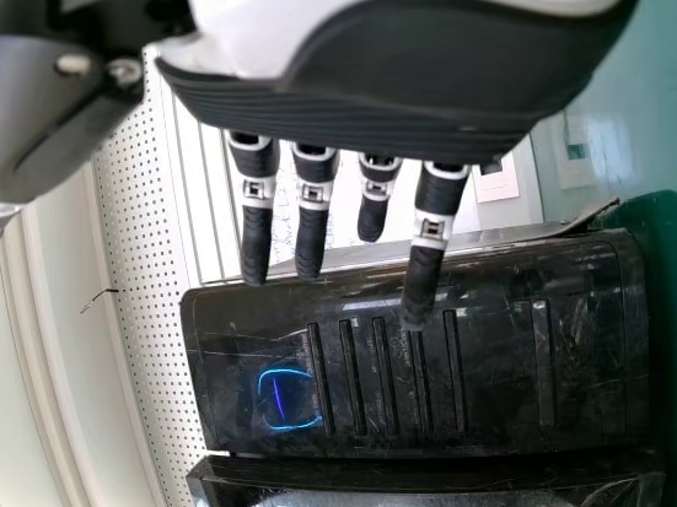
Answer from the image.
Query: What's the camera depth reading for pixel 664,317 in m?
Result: 0.177 metres
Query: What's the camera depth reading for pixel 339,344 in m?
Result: 0.231 metres
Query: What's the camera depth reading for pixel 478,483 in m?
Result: 0.196 metres
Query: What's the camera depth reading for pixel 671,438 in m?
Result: 0.165 metres
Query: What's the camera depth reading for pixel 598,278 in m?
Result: 0.185 metres
